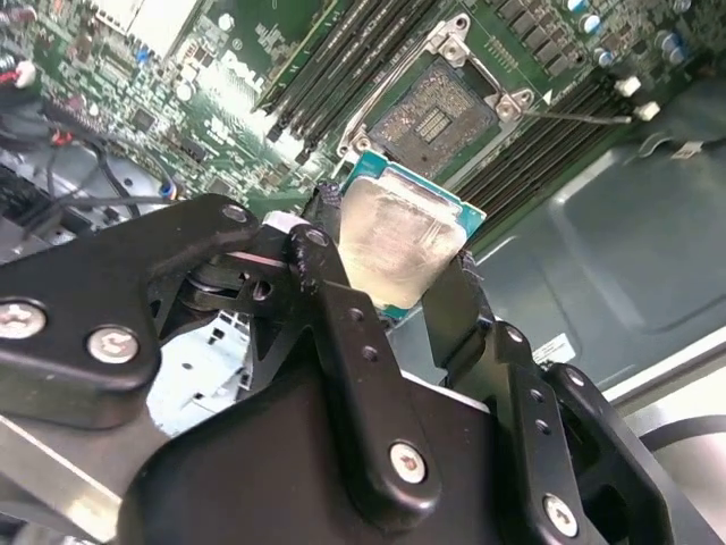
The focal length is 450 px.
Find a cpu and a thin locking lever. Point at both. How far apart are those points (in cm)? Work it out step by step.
Cpu: pixel (399, 233), depth: about 14.3 cm
Thin locking lever: pixel (588, 118), depth: about 26.0 cm
Offset in the image plane: about 14.3 cm
Depth offset = 26.0 - 14.3 = 11.7 cm
Distance = sqrt(offset in the image plane^2 + depth offset^2) = sqrt(14.3^2 + 11.7^2) = 18.5 cm
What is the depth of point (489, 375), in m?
0.105
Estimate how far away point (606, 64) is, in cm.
23.8
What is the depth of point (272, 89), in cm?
23.9
